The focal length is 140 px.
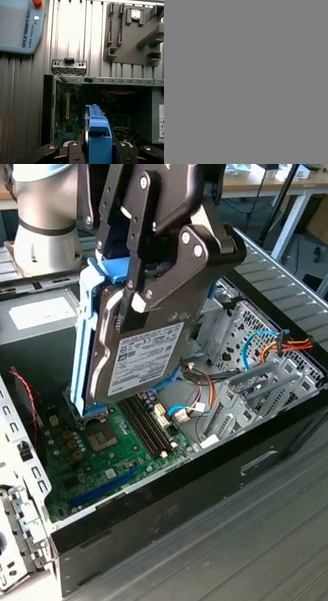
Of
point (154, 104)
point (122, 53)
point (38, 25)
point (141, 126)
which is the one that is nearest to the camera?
point (154, 104)

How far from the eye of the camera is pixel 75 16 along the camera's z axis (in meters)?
0.493

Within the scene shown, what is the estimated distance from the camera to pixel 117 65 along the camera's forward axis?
0.485 metres

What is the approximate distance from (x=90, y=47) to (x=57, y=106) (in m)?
0.235

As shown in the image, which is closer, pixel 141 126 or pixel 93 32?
pixel 141 126

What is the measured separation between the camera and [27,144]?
0.459 m

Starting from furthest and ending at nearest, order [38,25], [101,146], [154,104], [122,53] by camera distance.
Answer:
[122,53], [38,25], [154,104], [101,146]

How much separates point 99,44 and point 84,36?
60 millimetres

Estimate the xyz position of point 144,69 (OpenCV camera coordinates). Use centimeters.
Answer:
(22.9, -4.4, 48.7)

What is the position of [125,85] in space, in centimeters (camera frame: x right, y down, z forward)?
(10.1, 0.8, 31.4)

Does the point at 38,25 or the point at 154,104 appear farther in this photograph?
the point at 38,25

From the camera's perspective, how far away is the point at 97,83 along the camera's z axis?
1.004 feet

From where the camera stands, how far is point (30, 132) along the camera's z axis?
1.513 ft

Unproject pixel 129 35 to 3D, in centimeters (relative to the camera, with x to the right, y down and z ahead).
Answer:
(17.4, -16.7, 48.7)

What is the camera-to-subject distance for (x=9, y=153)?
45.4 centimetres

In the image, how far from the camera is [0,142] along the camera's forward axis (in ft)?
1.495

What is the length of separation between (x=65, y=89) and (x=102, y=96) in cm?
12.6

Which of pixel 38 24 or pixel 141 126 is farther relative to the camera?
pixel 38 24

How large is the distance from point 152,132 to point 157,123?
2.5 centimetres

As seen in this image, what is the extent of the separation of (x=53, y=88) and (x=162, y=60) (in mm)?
420

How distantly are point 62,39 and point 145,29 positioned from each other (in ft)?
1.008

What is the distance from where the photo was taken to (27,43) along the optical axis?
0.446 m

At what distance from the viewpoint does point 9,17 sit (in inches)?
17.89
